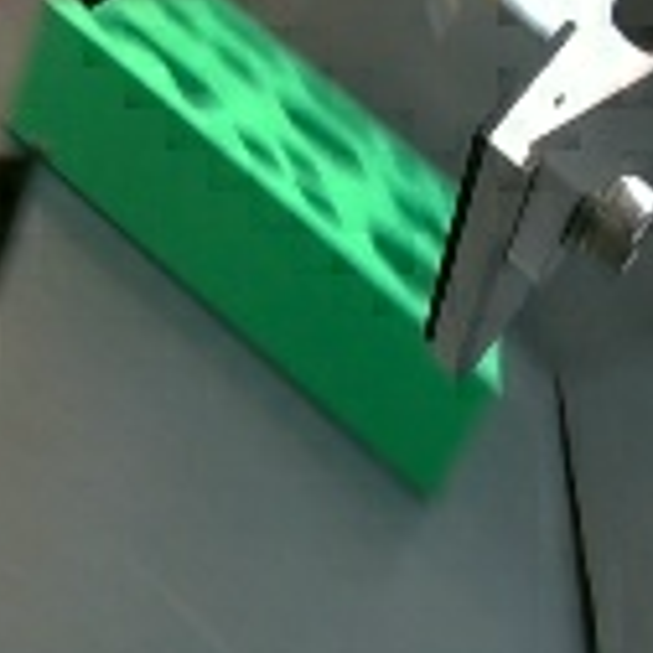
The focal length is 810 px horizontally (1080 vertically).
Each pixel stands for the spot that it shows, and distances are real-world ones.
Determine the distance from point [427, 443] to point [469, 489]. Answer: around 0.049 meters
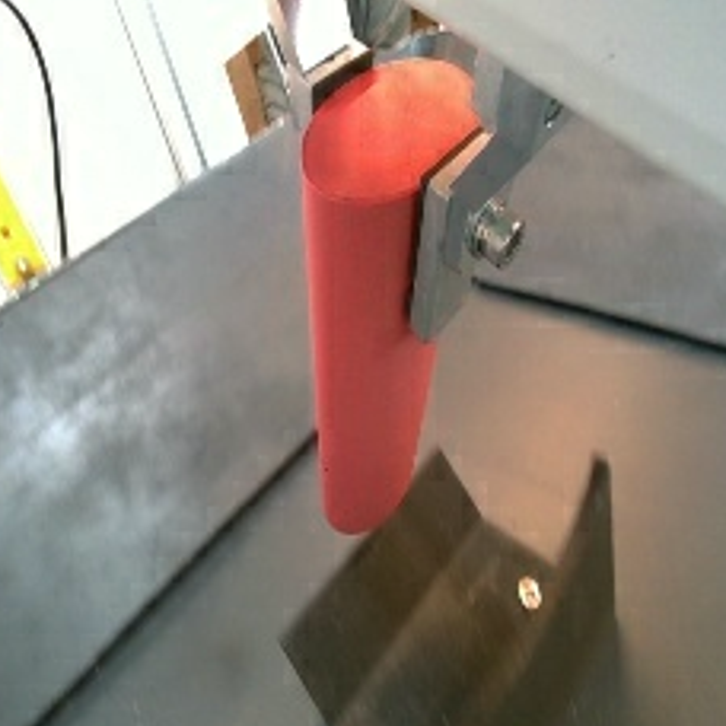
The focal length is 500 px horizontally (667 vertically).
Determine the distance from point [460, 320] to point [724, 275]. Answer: around 0.191 meters
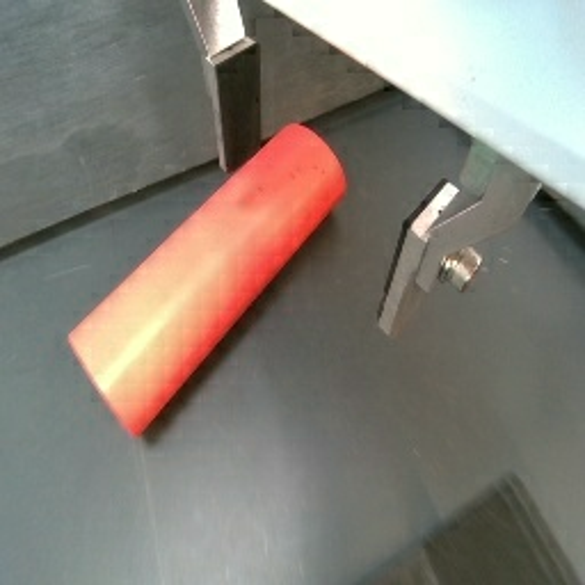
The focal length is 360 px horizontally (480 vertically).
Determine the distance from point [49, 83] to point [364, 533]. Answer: around 0.258 meters
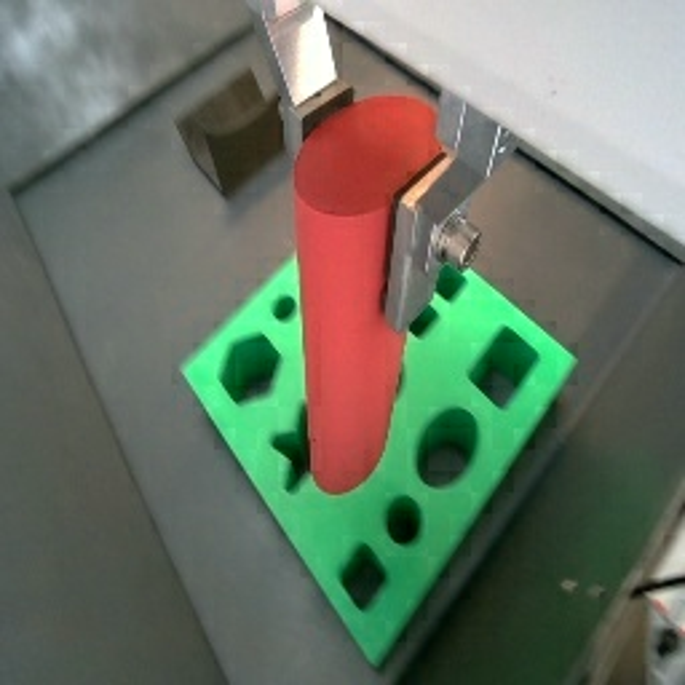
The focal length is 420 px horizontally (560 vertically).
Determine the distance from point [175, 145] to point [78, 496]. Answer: around 0.382 meters
